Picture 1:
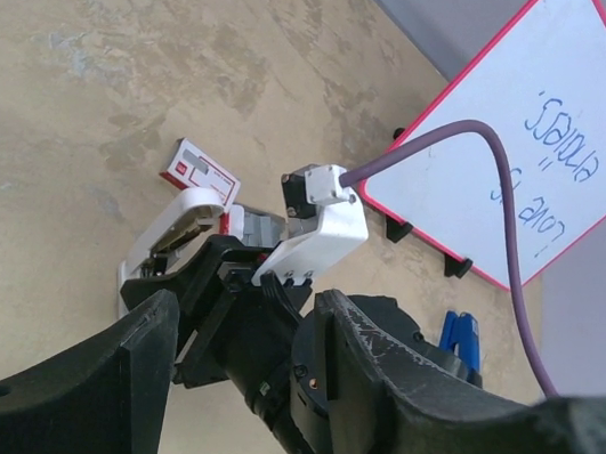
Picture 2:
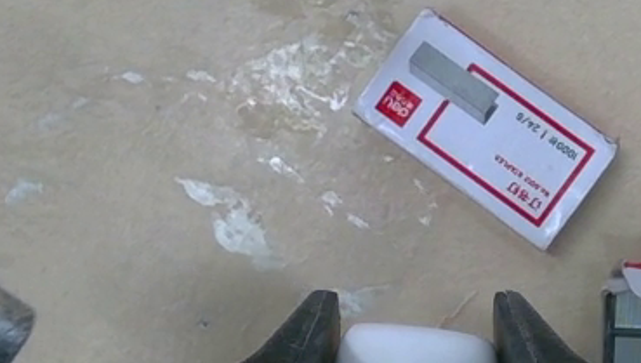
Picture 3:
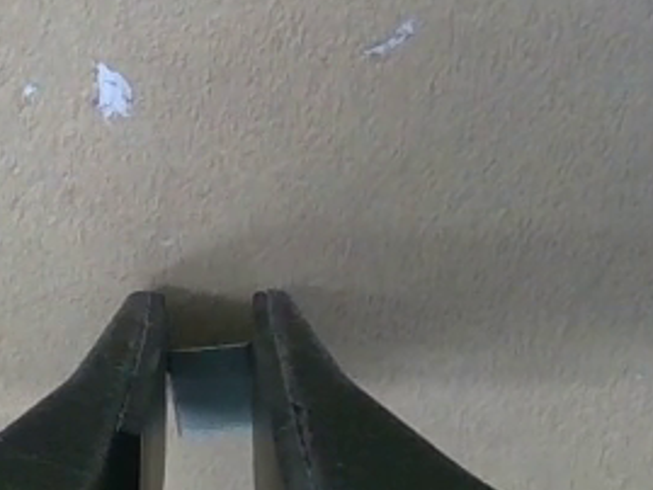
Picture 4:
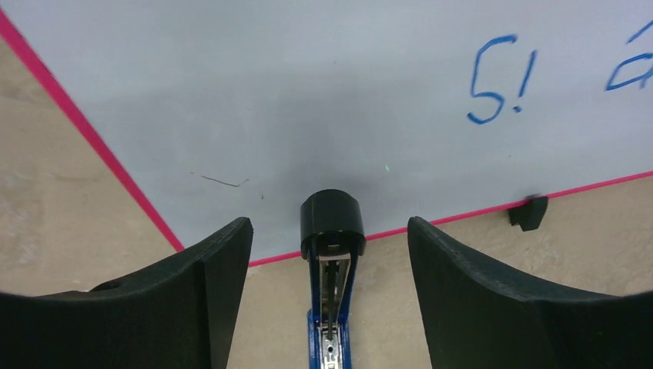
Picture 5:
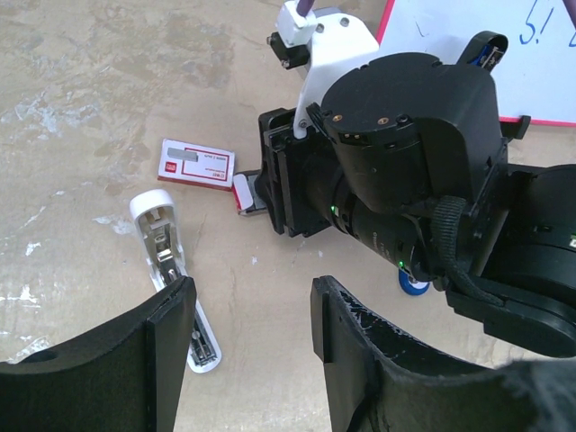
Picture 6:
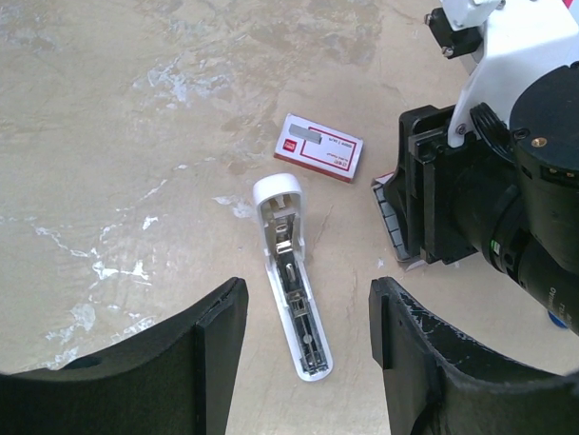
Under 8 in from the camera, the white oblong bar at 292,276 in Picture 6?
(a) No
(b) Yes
a
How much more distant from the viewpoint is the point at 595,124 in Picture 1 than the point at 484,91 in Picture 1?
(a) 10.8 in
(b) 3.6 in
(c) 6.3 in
b
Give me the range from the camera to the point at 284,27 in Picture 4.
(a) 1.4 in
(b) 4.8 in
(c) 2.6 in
b
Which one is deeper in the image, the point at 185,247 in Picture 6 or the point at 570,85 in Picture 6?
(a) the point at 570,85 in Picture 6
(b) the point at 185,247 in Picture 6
b
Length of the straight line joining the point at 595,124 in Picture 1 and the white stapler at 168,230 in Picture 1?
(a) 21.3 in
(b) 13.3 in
a
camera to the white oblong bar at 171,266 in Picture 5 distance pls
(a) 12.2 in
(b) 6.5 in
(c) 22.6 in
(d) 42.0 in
a
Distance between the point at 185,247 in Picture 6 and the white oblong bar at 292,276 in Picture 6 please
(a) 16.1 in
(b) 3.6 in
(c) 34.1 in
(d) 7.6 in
b
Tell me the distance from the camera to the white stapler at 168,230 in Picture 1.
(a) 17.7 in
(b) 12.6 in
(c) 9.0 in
b
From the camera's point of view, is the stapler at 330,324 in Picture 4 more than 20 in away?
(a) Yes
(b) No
b
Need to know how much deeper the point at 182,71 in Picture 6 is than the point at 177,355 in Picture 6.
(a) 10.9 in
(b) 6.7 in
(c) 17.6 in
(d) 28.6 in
a
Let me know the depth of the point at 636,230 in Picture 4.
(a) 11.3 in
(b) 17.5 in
a
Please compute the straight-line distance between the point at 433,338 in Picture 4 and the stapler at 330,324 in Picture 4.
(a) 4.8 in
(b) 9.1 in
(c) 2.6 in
a
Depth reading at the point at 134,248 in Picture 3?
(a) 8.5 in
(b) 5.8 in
b
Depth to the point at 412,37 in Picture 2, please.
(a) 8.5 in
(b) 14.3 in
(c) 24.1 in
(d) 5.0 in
a
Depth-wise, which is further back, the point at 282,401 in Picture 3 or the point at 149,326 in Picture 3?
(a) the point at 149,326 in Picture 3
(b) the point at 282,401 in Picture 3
a
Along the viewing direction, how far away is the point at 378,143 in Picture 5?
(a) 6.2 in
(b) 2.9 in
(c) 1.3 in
a
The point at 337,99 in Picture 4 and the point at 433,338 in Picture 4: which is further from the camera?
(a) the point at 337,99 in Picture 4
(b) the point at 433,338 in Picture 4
a
